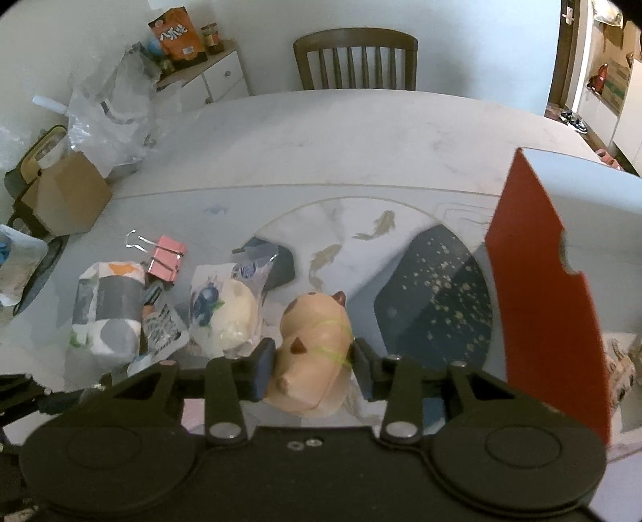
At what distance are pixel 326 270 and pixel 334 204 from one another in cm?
8.5

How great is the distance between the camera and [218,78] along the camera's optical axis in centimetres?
86.5

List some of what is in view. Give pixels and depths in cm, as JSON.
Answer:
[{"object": "tan squishy animal toy", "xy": [311, 341], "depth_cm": 13.1}]

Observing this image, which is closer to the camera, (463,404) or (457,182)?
(463,404)

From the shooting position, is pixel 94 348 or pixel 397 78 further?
pixel 397 78

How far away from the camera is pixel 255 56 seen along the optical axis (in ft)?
3.168

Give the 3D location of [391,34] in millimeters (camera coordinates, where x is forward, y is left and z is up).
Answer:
(770, -266, 842)

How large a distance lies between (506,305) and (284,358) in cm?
18.4

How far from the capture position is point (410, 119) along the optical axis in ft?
1.313

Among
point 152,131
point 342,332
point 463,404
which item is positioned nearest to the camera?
point 463,404

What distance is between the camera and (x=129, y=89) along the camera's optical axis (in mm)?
477

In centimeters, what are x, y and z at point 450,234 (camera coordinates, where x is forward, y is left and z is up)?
(26.9, -13.1, 3.9)

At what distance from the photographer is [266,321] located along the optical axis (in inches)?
9.71

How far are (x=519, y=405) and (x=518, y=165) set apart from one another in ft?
0.625

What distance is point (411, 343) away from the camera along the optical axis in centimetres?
21.7

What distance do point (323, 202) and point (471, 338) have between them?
0.204m

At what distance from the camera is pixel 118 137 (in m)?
0.393

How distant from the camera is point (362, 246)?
0.276m
